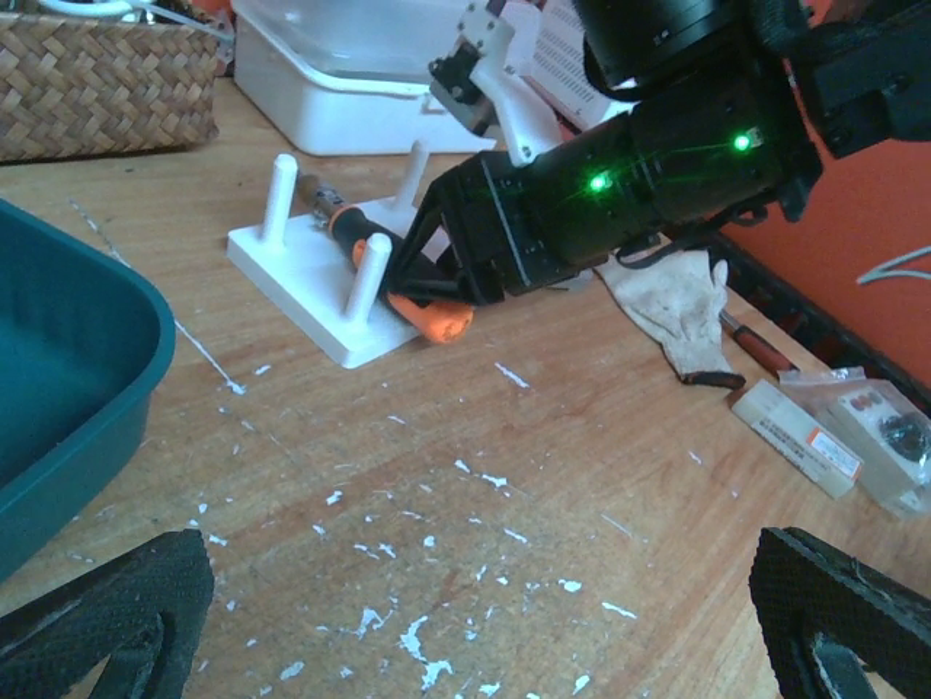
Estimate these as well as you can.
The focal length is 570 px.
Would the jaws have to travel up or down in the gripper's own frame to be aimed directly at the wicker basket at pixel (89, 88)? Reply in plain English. It's up.
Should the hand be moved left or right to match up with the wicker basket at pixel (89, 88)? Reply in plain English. Left, judging by the image.
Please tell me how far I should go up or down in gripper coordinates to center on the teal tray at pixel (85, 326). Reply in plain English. It's 0.8 inches down in the gripper's frame.
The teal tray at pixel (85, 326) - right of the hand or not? No
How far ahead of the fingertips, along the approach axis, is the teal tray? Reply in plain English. 5.9 inches more.
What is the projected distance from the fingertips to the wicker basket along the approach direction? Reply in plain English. Roughly 11.7 inches.
